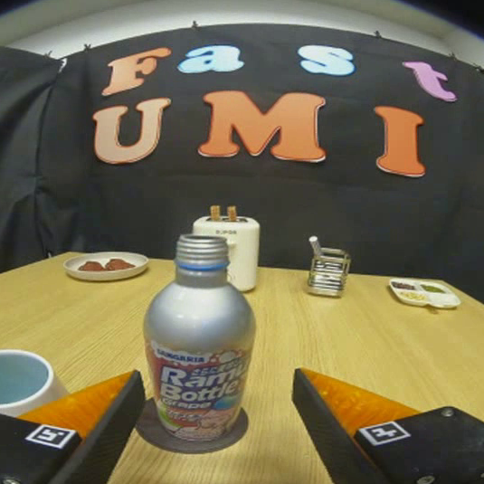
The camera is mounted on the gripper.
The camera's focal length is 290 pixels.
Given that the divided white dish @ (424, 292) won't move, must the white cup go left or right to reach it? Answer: Right.
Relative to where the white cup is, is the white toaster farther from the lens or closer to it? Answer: Farther.
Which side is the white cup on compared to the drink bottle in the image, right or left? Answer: Left.
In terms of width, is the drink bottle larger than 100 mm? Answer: No.
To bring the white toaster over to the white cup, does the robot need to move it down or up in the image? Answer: Down.
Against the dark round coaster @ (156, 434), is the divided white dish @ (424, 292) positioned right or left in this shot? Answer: Right.
